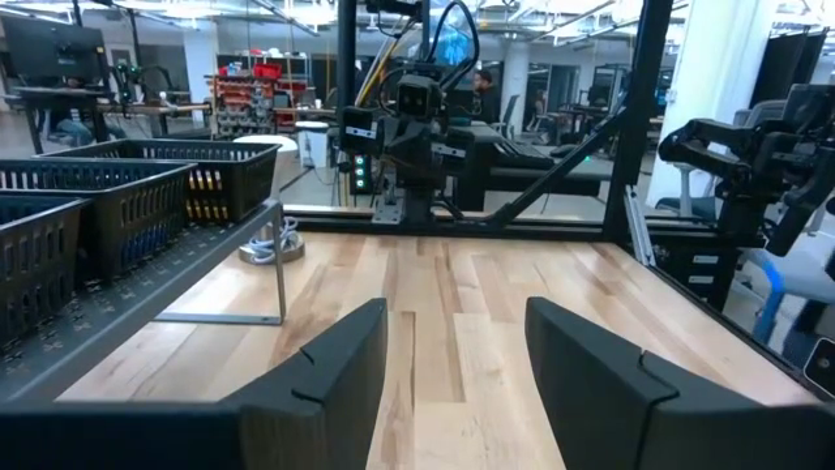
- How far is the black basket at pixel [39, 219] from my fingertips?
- 18.4 centimeters
